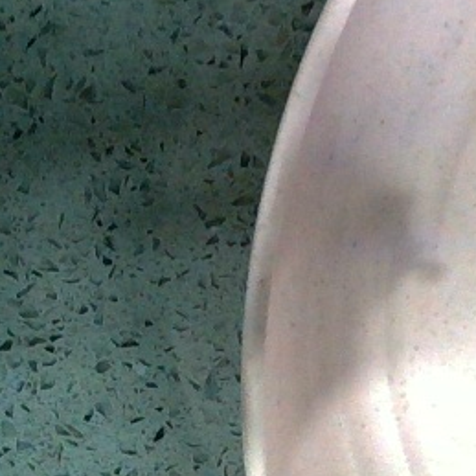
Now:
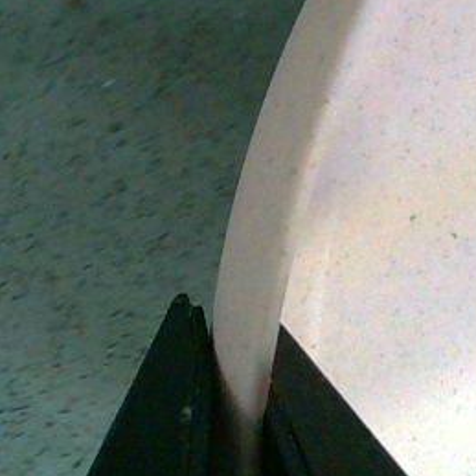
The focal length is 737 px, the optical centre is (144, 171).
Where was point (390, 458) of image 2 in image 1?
on the gripper
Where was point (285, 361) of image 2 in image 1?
on the gripper
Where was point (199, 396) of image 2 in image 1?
on the gripper
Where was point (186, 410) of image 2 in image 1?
on the gripper
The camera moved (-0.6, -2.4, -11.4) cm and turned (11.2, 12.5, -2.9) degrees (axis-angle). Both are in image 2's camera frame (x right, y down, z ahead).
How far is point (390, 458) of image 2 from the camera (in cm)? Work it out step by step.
Match in image 1: it moves with the camera, so can't triangulate
Estimated depth ≈ 7.1 cm
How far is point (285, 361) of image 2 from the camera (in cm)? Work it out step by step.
Match in image 1: it moves with the camera, so can't triangulate
Estimated depth ≈ 8.4 cm
